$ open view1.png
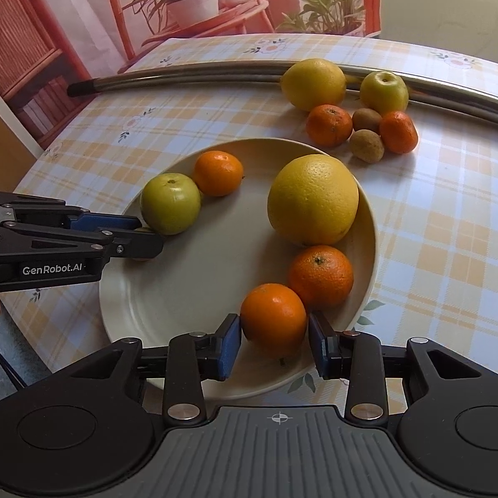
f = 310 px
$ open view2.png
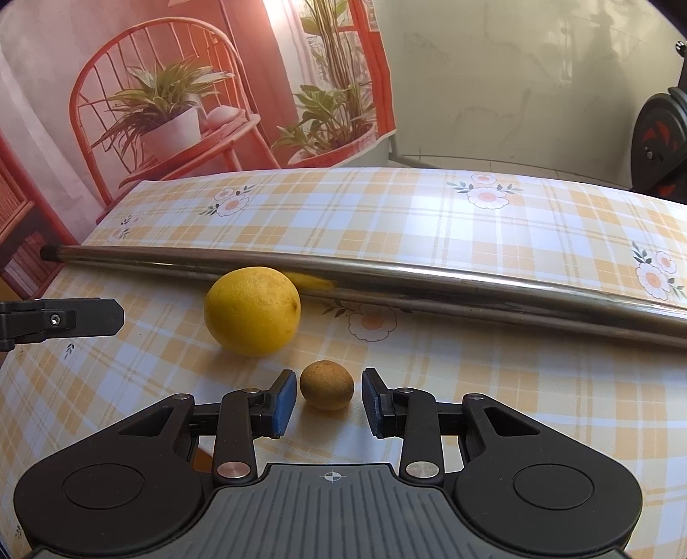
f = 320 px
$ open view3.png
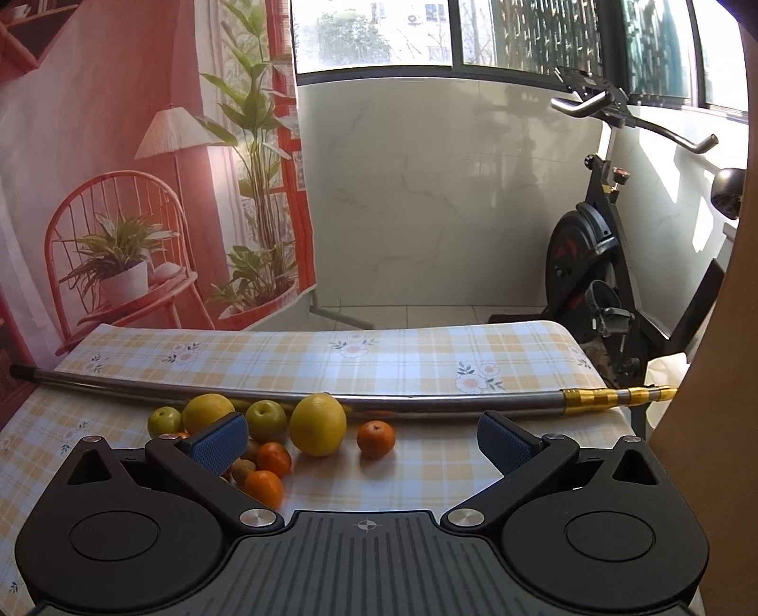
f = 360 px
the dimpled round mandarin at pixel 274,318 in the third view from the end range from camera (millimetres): 132
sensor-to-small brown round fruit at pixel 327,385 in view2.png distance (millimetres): 160
